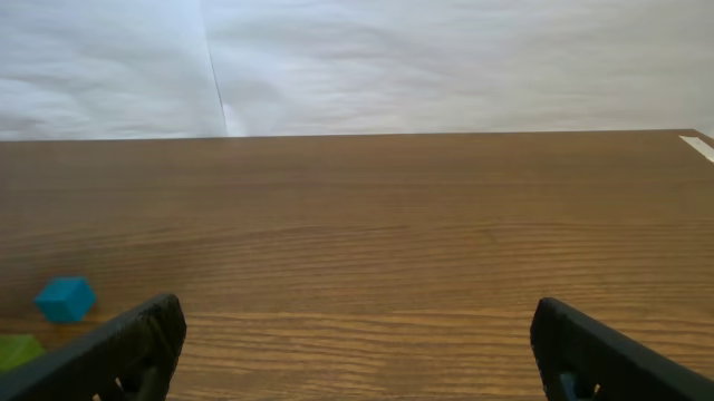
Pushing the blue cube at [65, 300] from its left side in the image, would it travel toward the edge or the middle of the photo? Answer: the middle
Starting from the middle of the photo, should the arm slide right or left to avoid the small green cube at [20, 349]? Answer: right
